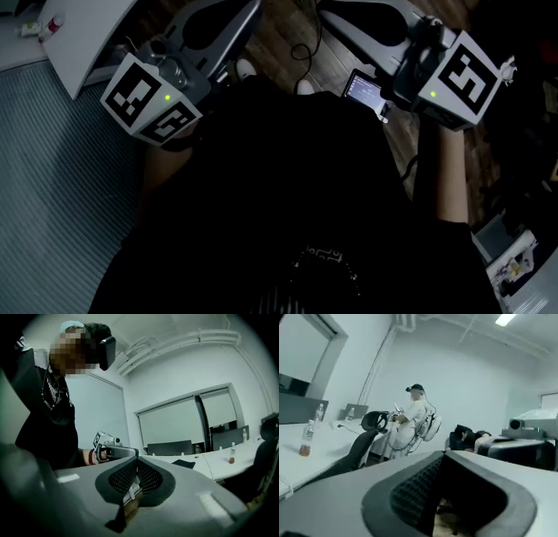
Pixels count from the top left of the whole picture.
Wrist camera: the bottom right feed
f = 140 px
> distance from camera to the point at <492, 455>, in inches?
6.2 inches.
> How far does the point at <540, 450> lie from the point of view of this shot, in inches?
6.4 inches.
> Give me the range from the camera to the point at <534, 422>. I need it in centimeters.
20.6 centimeters.
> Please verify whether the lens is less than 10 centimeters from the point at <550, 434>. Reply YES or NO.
NO.
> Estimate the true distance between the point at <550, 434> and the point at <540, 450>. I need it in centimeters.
4.7 centimeters.
